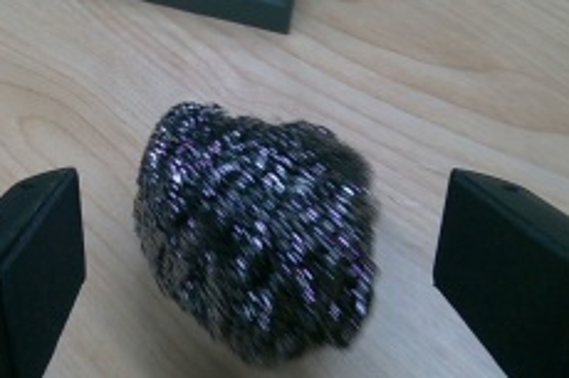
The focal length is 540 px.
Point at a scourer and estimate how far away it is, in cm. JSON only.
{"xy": [256, 211], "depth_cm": 10.8}
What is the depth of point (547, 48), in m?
0.193
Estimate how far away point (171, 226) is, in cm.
11.6
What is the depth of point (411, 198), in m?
0.166
